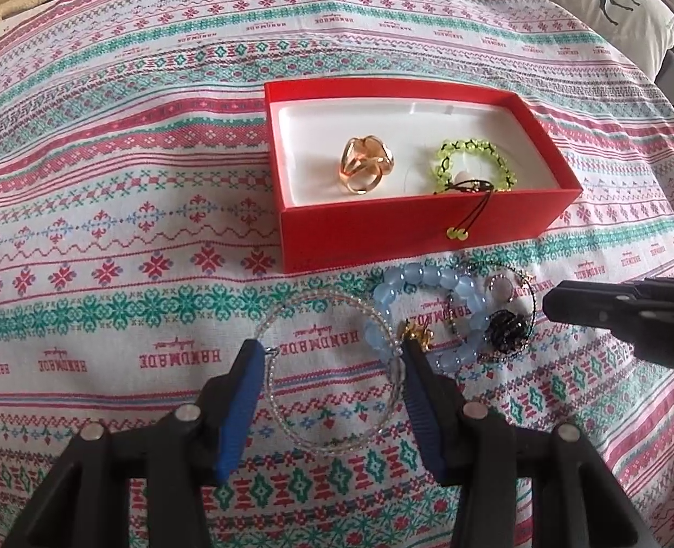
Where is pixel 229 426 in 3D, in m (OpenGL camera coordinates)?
(-0.027, -0.039, -0.075)

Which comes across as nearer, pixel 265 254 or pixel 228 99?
pixel 265 254

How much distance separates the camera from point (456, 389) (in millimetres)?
87

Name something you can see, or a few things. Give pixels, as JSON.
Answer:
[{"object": "clear bead bracelet", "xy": [283, 412]}]

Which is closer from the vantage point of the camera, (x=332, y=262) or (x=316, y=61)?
(x=332, y=262)

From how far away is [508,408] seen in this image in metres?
0.155

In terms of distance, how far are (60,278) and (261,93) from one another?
0.612 feet

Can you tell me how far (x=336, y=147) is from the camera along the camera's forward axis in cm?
16.9

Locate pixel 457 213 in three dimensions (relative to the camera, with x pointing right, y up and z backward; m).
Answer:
(0.058, 0.029, -0.152)

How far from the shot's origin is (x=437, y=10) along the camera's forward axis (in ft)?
1.013

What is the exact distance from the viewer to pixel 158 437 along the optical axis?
64 millimetres

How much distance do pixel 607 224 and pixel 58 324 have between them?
1.328 feet

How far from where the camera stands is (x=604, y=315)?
12.3 centimetres

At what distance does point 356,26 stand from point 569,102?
10.95 inches

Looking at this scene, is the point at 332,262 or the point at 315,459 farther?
the point at 332,262

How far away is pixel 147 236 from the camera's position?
15.9cm

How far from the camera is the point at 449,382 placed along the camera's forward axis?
0.091m

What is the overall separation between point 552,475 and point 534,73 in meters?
0.449
